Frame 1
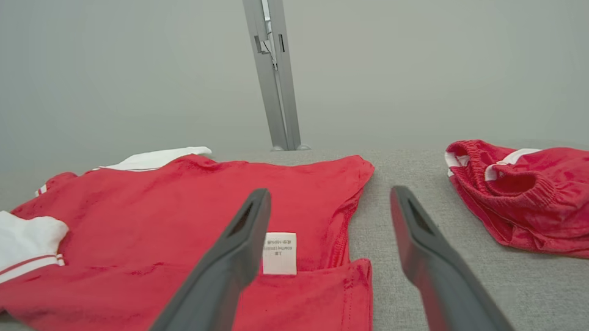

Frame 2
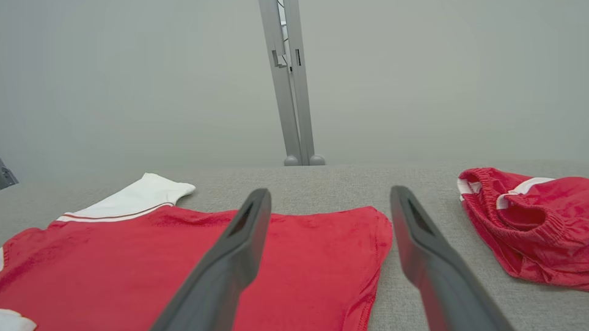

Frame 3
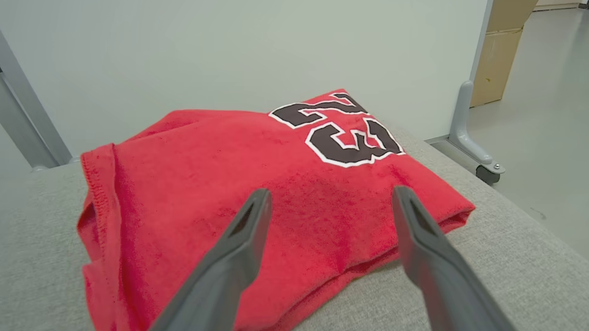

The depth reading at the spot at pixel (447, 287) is 6.6 cm.
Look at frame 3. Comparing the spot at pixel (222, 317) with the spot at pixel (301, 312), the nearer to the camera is the spot at pixel (222, 317).
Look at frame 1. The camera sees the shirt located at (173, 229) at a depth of 31.1 cm.
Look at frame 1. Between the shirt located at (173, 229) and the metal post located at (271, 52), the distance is 48.7 cm.
